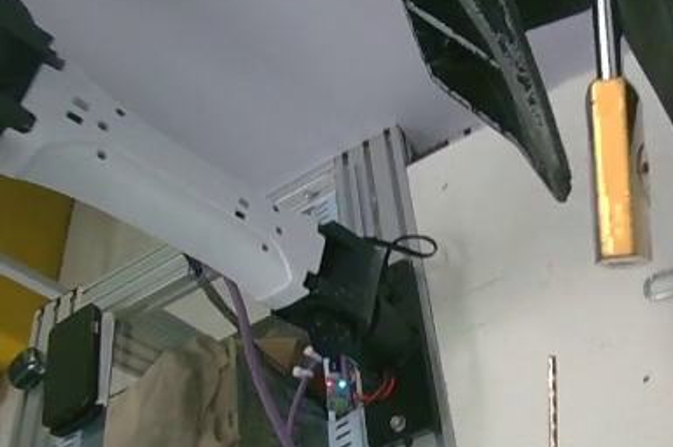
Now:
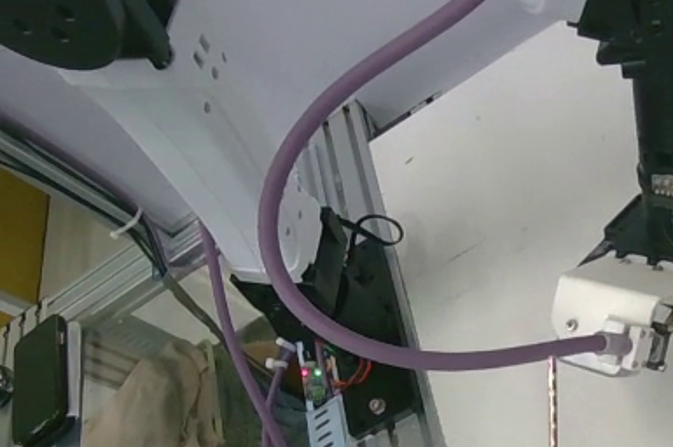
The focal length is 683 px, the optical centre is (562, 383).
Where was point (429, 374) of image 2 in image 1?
[449, 395]
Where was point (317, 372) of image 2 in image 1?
[341, 384]
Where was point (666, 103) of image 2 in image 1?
moved
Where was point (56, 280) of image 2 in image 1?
[80, 266]
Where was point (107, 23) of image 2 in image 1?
moved
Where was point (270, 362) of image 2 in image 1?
[297, 370]
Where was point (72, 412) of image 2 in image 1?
[101, 400]
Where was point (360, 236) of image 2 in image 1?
[394, 255]
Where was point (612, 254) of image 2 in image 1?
moved
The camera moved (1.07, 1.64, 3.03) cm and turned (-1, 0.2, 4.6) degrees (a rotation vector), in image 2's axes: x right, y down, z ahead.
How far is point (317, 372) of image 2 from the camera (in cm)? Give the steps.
Same point in image 1: (341, 384)
Lens distortion: small
With the camera's turn undone = (341, 384) rotated by (1, -0.2, -4.6) degrees = (339, 390)
Shift in x = 339 - 317 = 22 px
Pixels from centre = 339 - 562 = -223 px
Depth = (focal length * move right - pixels from centre * move ahead) / shift = (683 * 1.07 - (-223) * 3.03) / 22 = (730.81 - (-675.69)) / 22 = 1406.5 / 22 = 63.9 cm
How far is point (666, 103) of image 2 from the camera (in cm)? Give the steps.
Same point in image 1: it moved, so can't triangulate
Estimated depth ~ 30.1 cm
